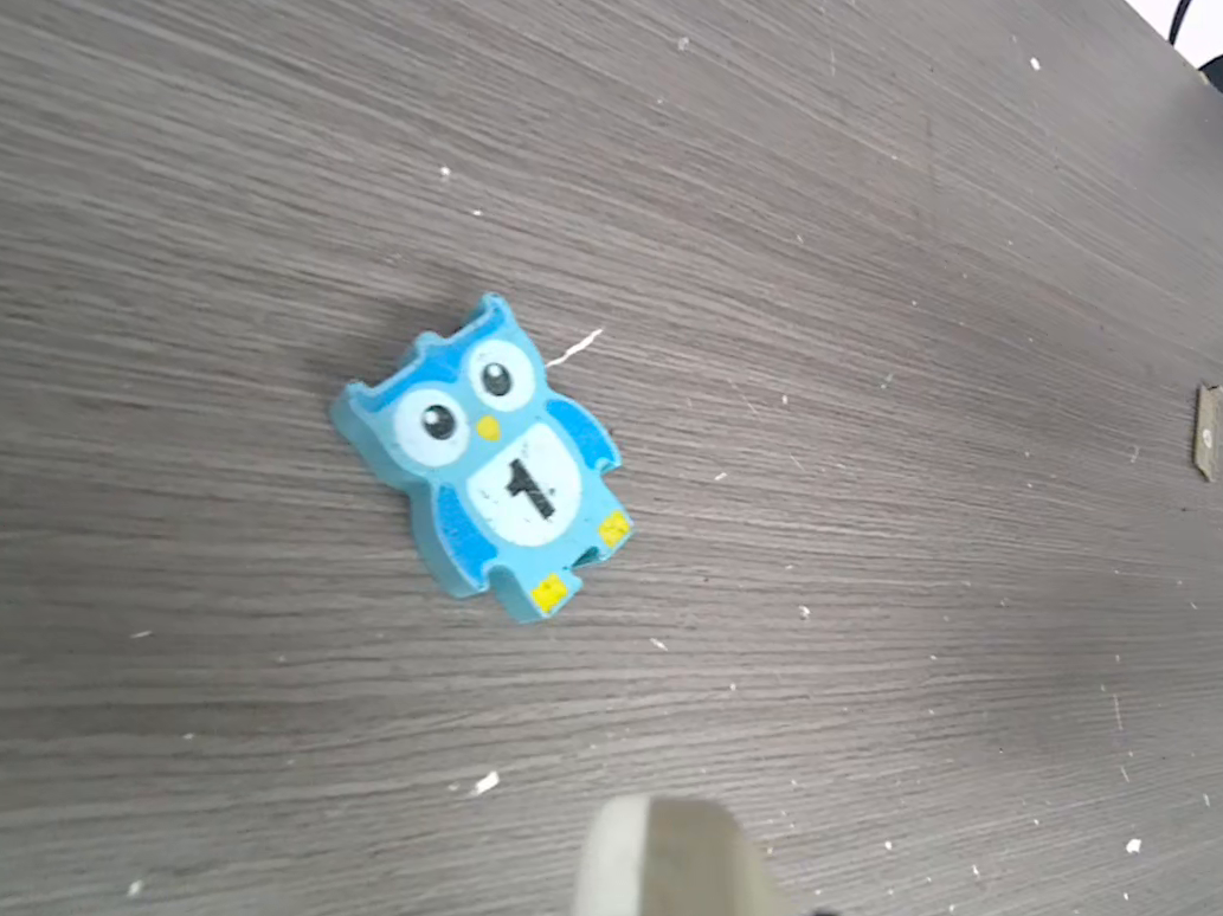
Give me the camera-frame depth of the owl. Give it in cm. 19.8
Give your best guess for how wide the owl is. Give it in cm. 5.3
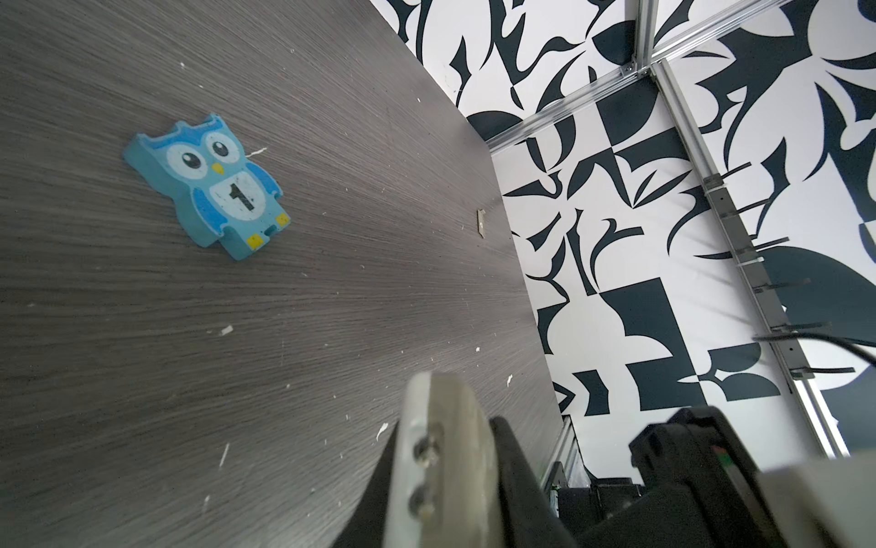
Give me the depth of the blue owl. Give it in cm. 16.0
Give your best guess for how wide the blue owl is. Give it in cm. 4.7
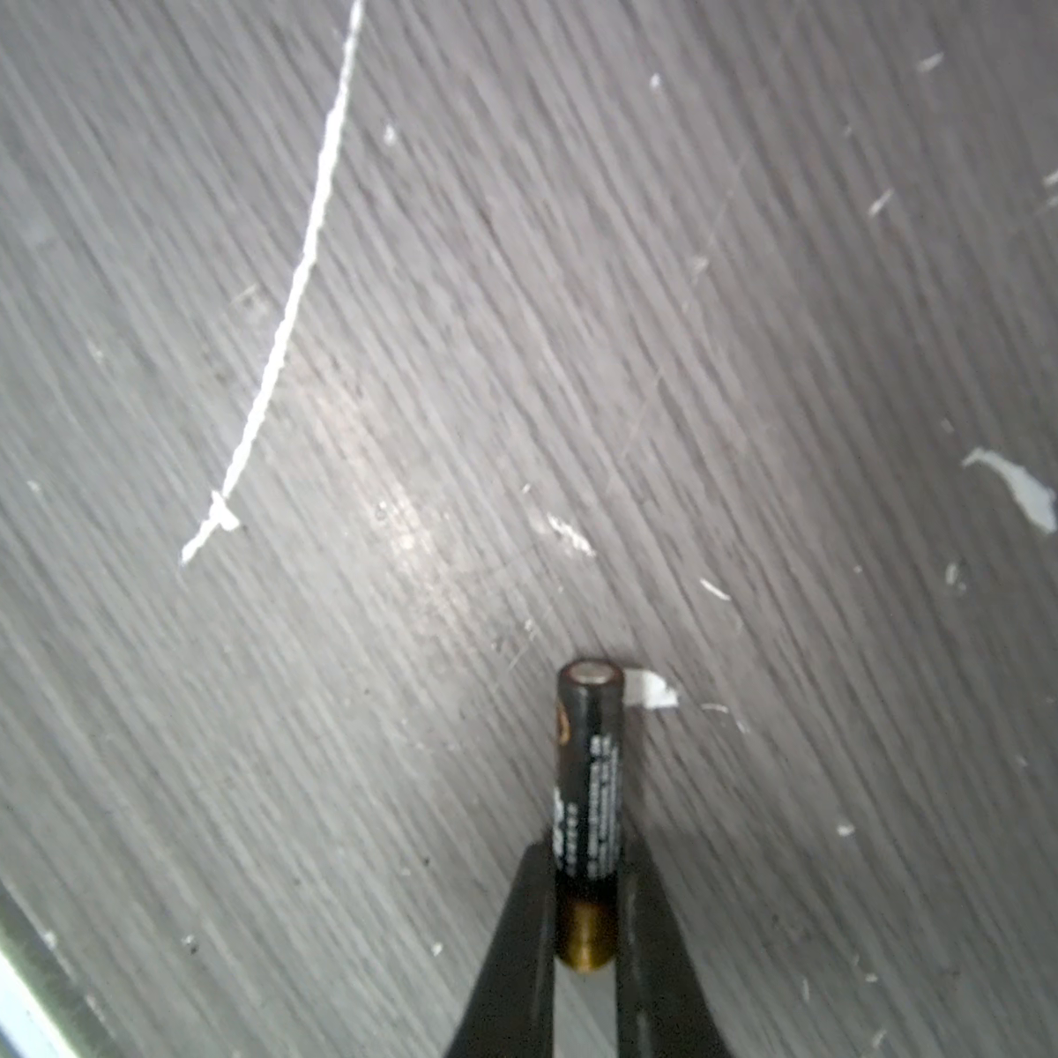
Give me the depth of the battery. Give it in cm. 8.4
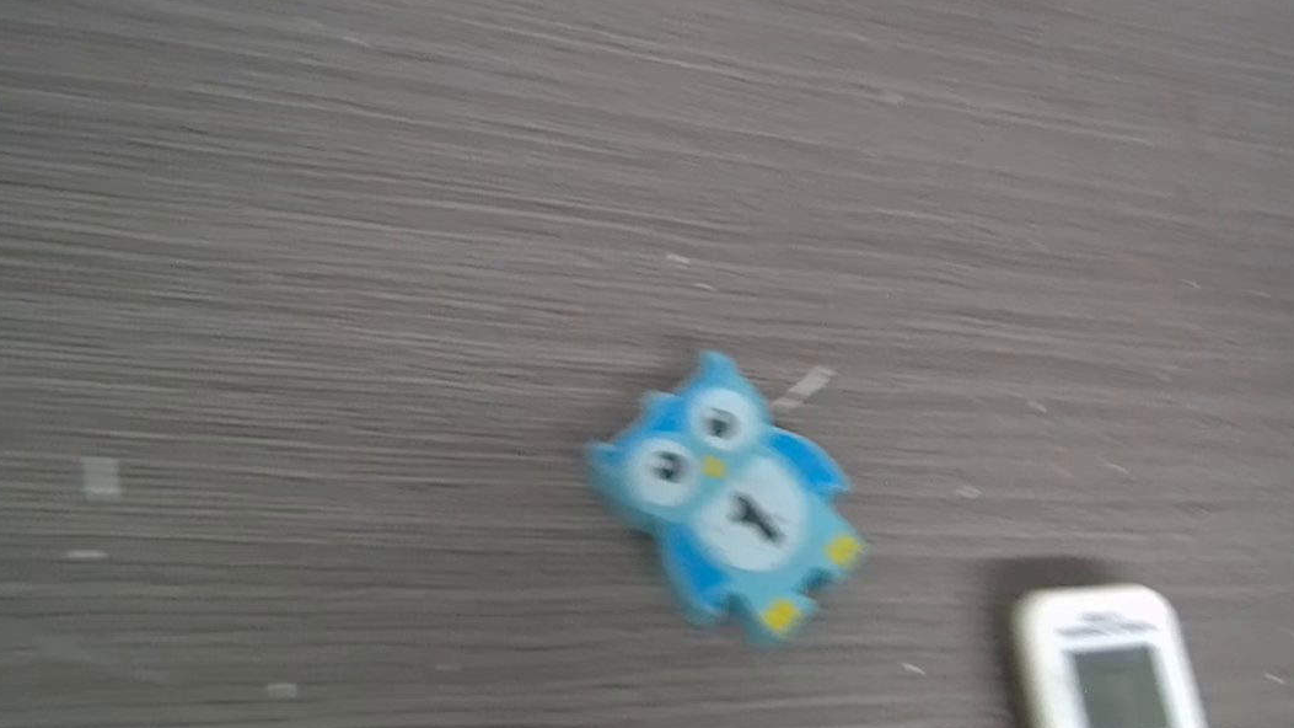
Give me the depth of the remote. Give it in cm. 23.3
